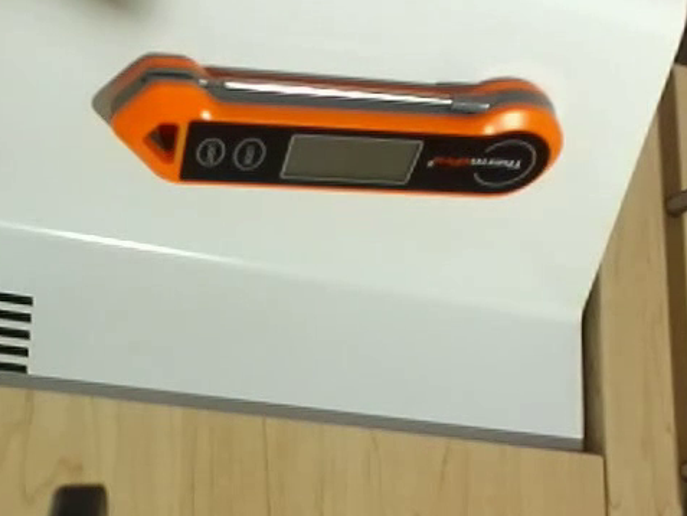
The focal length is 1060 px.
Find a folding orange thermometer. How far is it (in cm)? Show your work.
Pixel: (219, 123)
Endpoints: (324, 186), (331, 78)
Apparent size = √((331 − 324)² + (186 − 78)²) = 108 px
Actual size ≈ 3.6 cm
Distance = focal length × actual size / apparent size = 1060 × 3.6 / 108 = 35.3 cm
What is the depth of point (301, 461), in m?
0.417
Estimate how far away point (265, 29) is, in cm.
33.7
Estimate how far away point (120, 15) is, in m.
0.328
